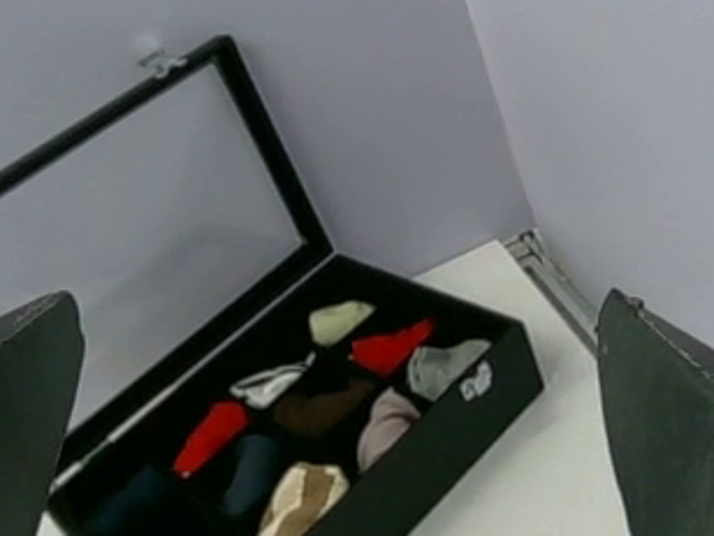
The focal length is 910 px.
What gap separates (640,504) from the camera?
12.5cm

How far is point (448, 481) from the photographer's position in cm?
71.4

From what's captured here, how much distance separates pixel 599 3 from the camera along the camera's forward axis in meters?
0.555

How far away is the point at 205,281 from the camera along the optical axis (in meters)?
0.857

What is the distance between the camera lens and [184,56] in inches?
30.86

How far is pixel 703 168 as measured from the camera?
52.0 cm

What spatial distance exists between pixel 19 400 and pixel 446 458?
60.2 cm

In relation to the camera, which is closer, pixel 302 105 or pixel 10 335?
pixel 10 335

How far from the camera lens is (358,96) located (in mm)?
858

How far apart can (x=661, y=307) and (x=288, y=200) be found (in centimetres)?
36.3

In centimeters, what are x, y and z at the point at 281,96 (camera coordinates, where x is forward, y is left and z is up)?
(84.0, 7.0, 16.0)

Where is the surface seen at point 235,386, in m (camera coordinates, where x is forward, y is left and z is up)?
(0.837, 0.110, -0.106)

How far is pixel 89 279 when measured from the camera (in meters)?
0.781

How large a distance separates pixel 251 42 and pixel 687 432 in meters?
0.749

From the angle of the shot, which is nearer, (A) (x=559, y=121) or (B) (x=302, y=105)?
(A) (x=559, y=121)

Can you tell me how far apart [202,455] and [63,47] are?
0.368 metres

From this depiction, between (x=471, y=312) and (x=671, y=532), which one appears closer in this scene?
(x=671, y=532)

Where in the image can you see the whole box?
(362,527)
